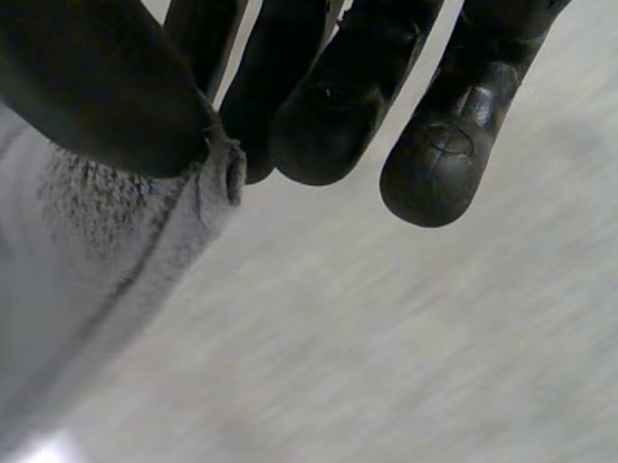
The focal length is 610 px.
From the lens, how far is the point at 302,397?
573mm

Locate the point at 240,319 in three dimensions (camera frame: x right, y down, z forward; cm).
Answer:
(-6.6, 8.5, 58.4)

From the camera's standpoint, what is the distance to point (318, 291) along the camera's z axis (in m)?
0.578

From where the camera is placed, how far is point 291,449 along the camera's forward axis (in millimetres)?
571

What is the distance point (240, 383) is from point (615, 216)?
36.5cm

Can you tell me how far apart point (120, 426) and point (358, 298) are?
0.268 meters

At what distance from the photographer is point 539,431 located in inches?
21.68

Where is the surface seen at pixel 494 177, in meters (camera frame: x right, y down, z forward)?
(0.165, -0.049, 0.571)

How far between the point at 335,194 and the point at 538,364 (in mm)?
231

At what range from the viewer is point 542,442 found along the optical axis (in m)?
0.550

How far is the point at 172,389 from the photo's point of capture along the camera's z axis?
0.586 metres

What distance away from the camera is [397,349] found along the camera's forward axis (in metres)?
0.567

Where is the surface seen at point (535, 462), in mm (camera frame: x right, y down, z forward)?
(193, 199, 549)

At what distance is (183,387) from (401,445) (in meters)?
0.210

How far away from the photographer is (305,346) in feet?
1.889

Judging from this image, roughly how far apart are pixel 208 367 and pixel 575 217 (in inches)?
14.13

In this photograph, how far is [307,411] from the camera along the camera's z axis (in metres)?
0.571

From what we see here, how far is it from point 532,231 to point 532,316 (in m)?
0.075
